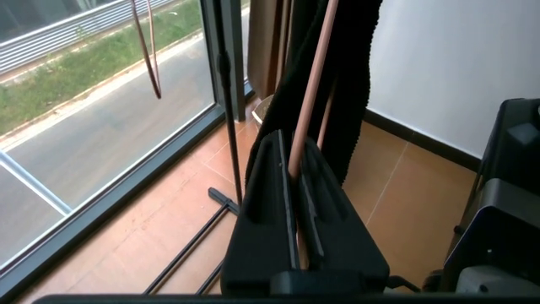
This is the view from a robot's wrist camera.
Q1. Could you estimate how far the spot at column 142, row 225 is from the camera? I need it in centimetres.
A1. 116 cm from the camera.

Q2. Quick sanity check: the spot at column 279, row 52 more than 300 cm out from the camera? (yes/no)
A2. No.

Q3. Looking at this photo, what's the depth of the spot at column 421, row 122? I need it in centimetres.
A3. 137 cm.

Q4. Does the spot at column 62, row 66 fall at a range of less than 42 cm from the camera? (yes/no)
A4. No.

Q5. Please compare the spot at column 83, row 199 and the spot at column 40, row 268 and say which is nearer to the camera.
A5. It's the spot at column 40, row 268.

